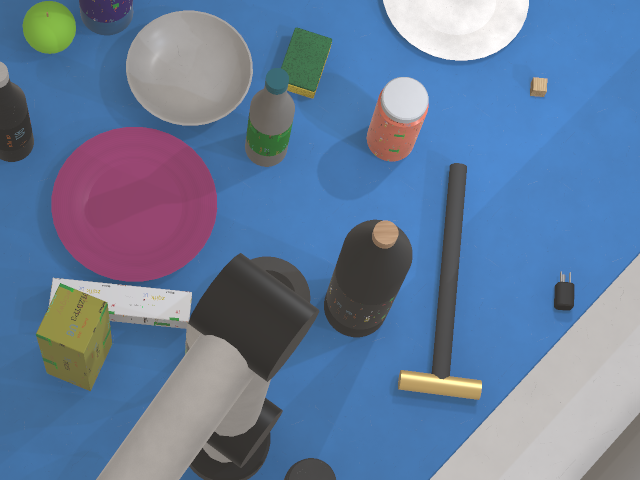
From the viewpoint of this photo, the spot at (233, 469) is 204 cm away.
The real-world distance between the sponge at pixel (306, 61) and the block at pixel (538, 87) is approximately 34 cm.
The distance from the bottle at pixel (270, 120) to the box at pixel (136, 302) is 30 cm.
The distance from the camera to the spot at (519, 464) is 276 cm.
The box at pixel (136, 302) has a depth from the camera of 209 cm.
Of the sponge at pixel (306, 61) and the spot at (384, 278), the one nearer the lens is the spot at (384, 278).
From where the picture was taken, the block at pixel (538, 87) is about 227 cm away.
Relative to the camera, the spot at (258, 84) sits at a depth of 225 cm.
